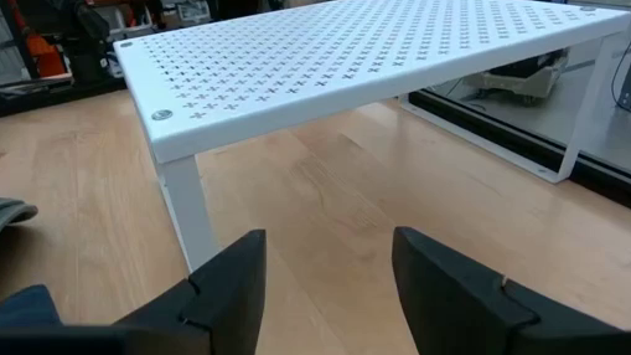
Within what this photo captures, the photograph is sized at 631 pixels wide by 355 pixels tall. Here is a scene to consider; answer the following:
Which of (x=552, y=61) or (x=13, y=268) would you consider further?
(x=552, y=61)

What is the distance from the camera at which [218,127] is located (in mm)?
173

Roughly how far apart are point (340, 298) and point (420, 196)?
0.13m

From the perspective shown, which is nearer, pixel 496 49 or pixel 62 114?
pixel 496 49

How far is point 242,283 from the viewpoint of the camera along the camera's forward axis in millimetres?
73

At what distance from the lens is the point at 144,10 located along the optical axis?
204.0 centimetres

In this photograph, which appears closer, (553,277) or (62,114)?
(553,277)

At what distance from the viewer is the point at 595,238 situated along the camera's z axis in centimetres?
30.2

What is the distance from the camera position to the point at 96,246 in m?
0.32

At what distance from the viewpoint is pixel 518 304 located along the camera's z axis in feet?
0.22

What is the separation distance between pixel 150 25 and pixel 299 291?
216.2 centimetres

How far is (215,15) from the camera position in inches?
87.32

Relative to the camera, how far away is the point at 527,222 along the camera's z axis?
1.052 ft

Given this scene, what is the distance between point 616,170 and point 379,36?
22.9 cm

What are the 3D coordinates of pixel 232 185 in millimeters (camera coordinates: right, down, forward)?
(-81, 8, 383)

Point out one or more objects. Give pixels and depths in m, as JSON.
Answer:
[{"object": "riser", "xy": [375, 42], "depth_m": 0.261}]

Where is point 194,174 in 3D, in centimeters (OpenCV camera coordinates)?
(-5.5, -0.1, 17.7)

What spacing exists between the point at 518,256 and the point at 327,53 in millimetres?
194
